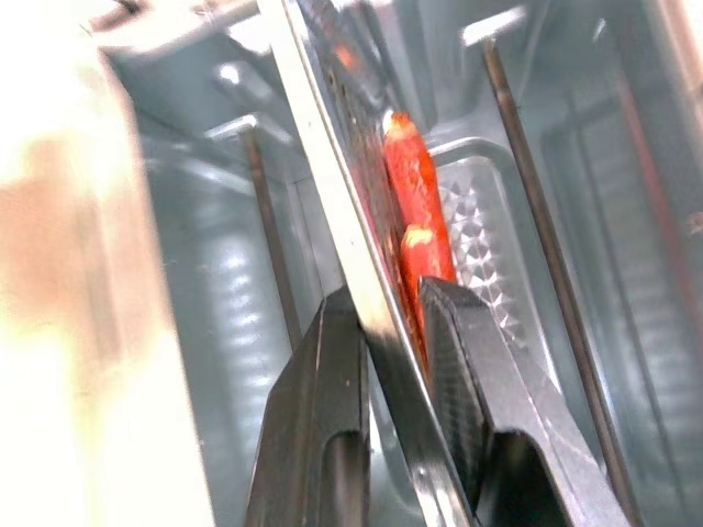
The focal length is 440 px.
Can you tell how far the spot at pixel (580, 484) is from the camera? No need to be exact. 5 cm
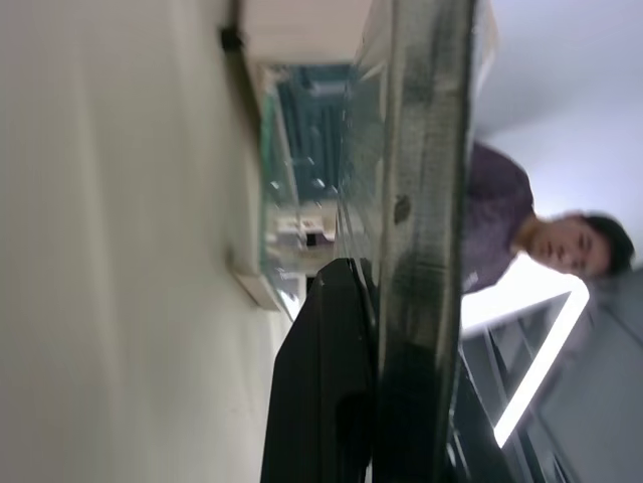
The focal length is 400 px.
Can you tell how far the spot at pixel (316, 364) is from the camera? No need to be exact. 6 cm
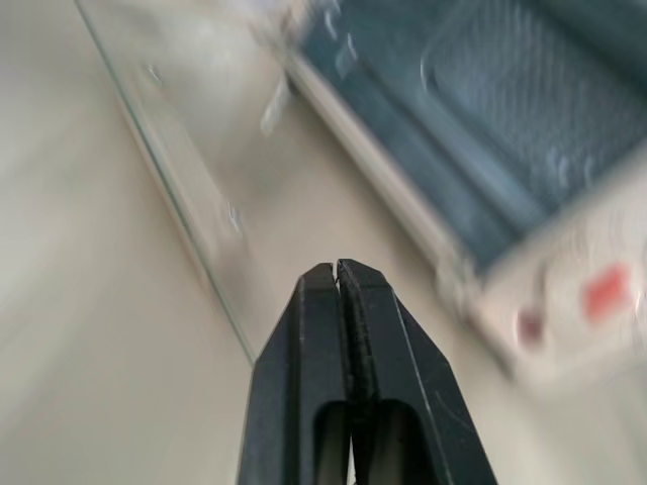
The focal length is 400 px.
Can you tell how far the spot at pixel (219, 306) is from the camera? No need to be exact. 19 cm
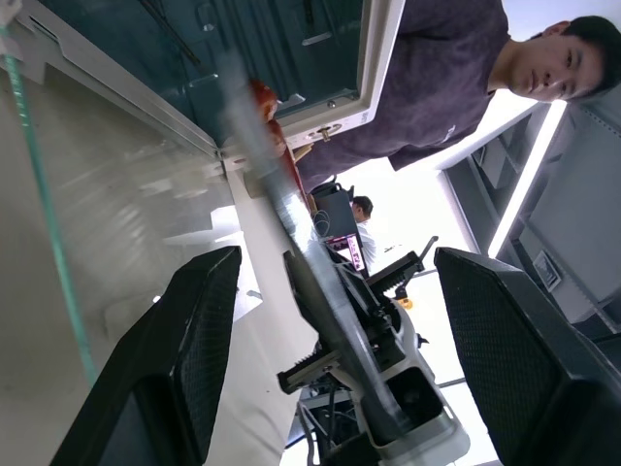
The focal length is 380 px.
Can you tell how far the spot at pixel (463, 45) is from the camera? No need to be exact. 87 cm
